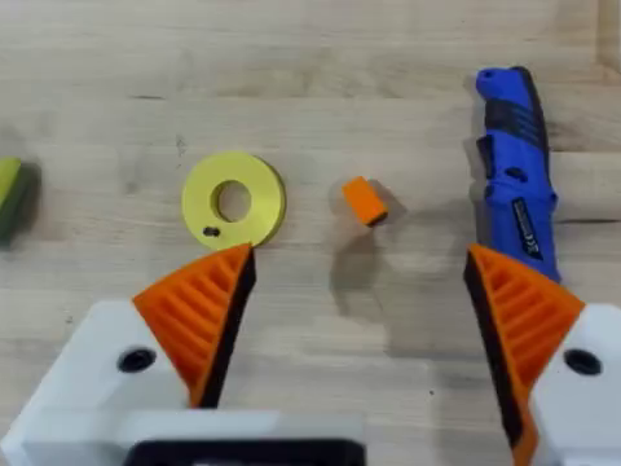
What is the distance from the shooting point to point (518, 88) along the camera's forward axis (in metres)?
0.36

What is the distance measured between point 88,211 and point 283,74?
22.5cm

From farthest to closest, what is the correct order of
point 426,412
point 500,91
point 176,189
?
point 176,189, point 426,412, point 500,91

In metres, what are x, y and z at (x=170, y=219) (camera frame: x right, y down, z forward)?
(-0.129, -0.013, 0.450)

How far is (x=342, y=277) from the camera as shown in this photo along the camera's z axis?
0.42m

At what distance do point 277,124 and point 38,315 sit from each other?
289mm

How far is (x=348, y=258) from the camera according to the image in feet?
1.38

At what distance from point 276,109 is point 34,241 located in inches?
10.36

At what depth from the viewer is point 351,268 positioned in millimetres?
421

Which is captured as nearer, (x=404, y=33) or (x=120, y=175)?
(x=404, y=33)

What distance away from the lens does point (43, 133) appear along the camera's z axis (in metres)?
0.47

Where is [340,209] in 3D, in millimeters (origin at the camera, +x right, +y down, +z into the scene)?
(28, -22, 423)

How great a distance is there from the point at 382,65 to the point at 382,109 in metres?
0.04

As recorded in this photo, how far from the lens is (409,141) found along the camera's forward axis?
0.41 metres

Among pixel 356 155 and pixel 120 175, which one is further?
pixel 120 175

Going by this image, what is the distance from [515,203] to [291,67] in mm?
231

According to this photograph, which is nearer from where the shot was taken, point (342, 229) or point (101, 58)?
point (342, 229)

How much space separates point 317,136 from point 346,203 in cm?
6.7

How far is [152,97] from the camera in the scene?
17.93 inches

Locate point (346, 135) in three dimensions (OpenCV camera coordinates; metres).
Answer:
(0.032, -0.088, 0.424)

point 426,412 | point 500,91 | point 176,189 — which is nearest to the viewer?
point 500,91

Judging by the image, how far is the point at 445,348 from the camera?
40.5cm

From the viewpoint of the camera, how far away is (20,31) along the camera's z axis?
479mm
